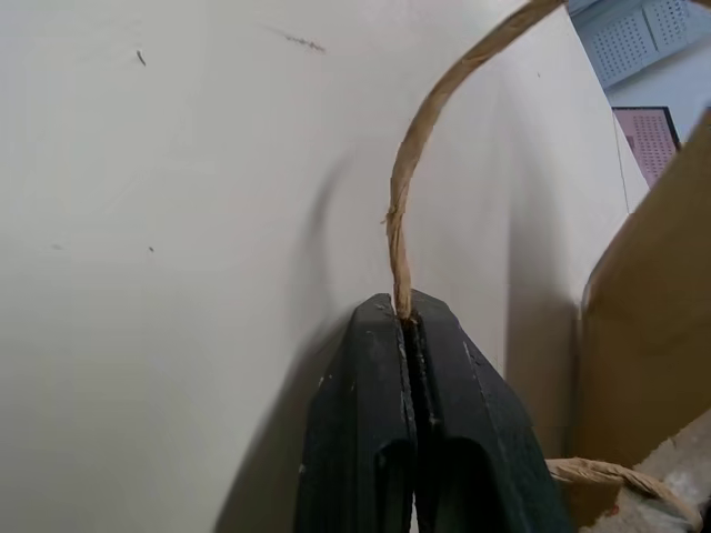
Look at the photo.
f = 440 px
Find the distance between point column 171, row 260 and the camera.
approx. 7.5 cm
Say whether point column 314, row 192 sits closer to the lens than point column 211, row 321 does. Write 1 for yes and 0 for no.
0
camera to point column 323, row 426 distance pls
approx. 6.3 cm
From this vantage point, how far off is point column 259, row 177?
approx. 9.2 cm
